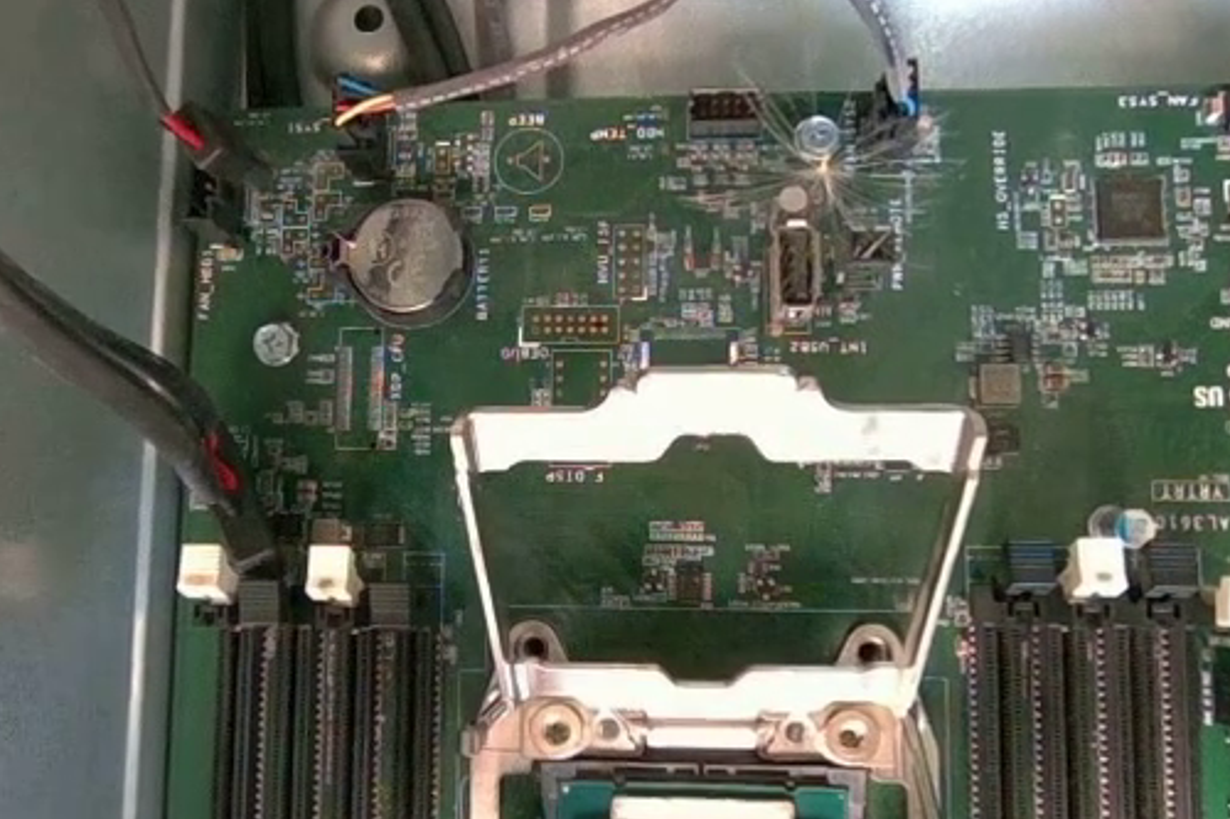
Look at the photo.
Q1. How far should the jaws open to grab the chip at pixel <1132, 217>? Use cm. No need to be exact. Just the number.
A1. 1

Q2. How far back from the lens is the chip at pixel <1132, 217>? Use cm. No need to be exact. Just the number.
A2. 16

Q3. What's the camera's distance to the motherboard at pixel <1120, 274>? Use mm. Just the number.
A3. 160

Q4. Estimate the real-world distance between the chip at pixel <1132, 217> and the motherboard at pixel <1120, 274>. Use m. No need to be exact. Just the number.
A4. 0.01

